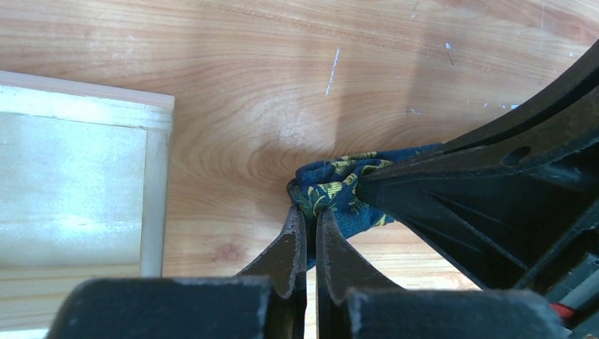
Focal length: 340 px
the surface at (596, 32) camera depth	21.7 centimetres.
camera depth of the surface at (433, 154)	14.2 centimetres.
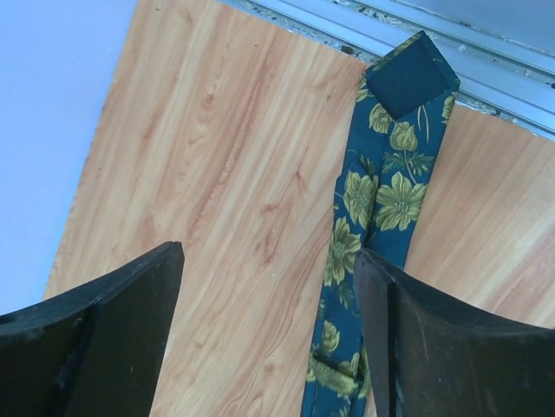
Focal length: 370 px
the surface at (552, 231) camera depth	22.2 centimetres.
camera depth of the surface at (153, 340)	11.7 centimetres.
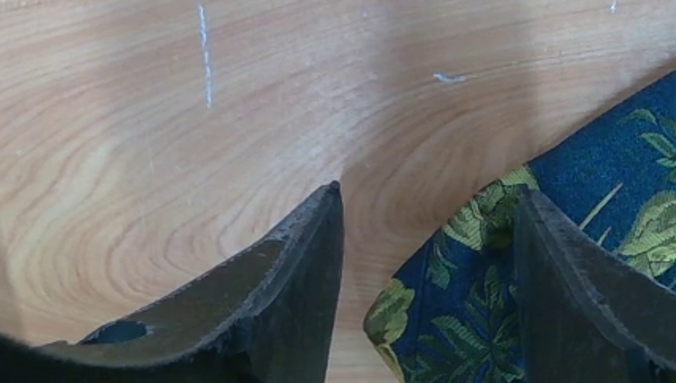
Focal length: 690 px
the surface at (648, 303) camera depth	8.4 centimetres.
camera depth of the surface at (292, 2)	15.1 centimetres.
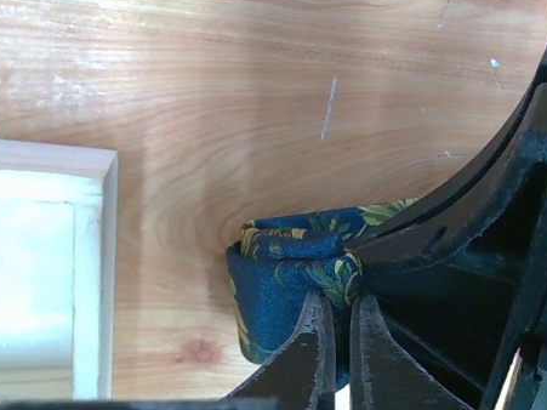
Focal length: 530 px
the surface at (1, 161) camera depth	13.7 centimetres.
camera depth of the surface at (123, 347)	19.9 centimetres.
